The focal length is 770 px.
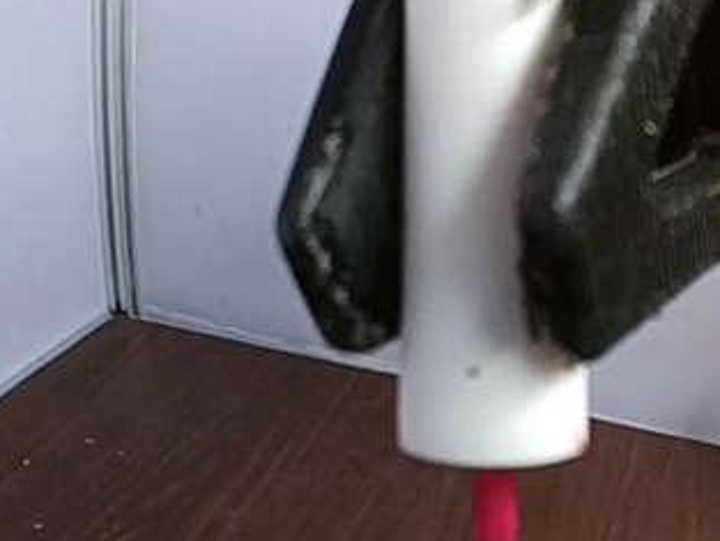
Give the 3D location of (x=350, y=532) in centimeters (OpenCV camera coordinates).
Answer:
(-0.8, 18.9, 53.8)

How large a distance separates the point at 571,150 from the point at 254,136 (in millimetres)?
767

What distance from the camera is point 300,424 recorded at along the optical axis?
0.673 meters

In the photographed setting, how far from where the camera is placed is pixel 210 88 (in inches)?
31.43

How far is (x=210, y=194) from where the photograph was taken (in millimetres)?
839

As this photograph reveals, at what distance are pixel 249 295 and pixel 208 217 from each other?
0.324ft

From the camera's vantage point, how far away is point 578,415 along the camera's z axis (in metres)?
0.060

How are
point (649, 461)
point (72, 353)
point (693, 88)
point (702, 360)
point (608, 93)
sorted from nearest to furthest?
1. point (608, 93)
2. point (693, 88)
3. point (649, 461)
4. point (702, 360)
5. point (72, 353)

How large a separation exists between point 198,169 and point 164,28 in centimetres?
15.9

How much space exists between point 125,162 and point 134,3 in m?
0.179

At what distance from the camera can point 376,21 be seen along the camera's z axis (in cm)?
6.7

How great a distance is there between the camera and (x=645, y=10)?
0.056m

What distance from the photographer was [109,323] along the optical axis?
0.850 metres

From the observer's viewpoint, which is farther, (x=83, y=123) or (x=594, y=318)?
(x=83, y=123)

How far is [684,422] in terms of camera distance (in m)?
0.743

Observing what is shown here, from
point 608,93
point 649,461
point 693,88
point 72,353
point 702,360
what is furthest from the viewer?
point 72,353

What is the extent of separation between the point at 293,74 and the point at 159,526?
0.449 m

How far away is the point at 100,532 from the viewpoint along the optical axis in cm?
52.3

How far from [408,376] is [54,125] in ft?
2.587

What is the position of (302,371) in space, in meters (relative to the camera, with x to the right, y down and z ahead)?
(-0.057, 0.100, 0.762)

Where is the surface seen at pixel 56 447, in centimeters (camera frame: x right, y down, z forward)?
(-26.3, 14.4, 62.1)

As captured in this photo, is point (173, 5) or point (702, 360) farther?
point (173, 5)

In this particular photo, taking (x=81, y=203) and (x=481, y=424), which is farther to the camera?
(x=81, y=203)
